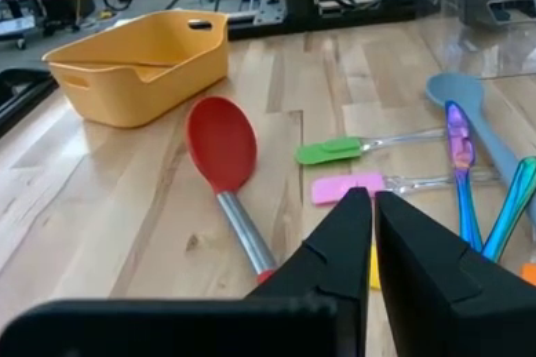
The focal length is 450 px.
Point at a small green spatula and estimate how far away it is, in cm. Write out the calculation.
Location: (343, 148)
Edges: (295, 156), (444, 131)
Apparent span = √((444 - 295)² + (156 - 131)²) = 151 px
Actual span ≈ 13.6 cm
Distance = focal length · actual span / apparent span = 450 · 13.6 / 151 = 40.5 cm
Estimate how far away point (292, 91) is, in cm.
50.1
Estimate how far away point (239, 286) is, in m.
0.264
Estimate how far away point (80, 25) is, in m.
3.230
